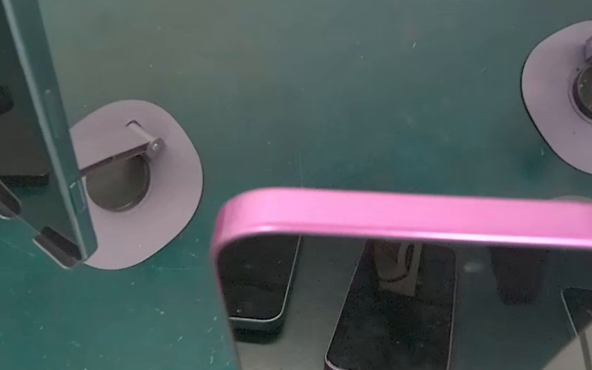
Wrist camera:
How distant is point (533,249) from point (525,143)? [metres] about 0.210 metres
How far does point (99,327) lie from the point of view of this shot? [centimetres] about 24.4 centimetres
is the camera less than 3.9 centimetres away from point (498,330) no
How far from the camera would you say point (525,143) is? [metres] about 0.258 metres
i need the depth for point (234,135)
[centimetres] about 26.3 centimetres
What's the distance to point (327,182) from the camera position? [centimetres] about 25.6 centimetres
